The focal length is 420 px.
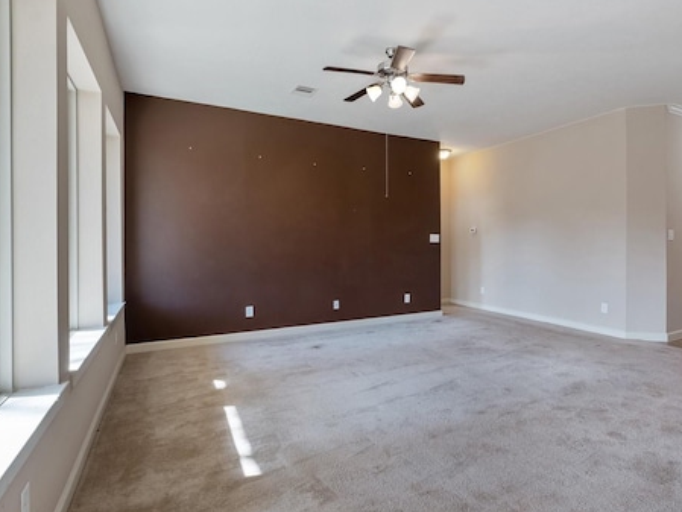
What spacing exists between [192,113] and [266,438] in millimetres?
3776

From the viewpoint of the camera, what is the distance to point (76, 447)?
235 cm

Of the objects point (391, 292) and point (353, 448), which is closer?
point (353, 448)

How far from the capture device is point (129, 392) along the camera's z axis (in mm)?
3561

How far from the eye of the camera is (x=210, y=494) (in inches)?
82.5

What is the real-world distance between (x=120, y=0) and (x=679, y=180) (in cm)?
576

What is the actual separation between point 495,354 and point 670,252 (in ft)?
8.13

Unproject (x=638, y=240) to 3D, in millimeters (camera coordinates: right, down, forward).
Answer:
(3529, -177, 4606)

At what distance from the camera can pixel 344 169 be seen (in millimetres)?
5776

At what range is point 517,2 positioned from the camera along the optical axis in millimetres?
2630

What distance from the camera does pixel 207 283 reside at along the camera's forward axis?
5.06 meters

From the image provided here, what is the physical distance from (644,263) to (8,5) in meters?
5.71

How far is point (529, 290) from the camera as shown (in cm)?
608

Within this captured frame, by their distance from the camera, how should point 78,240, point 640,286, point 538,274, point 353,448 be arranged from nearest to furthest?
point 353,448 < point 78,240 < point 640,286 < point 538,274

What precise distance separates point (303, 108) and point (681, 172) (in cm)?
459

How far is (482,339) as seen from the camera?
4.91m

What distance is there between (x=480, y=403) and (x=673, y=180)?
3.82m

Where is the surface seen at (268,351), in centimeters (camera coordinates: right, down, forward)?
(-75, 102, 468)

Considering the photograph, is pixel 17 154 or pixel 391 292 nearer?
pixel 17 154

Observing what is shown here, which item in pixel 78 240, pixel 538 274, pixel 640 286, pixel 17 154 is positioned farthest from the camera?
pixel 538 274

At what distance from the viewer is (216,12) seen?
3.03 m

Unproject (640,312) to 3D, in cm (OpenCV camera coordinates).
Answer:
(353, 67, 460)

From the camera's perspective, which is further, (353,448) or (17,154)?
(353,448)
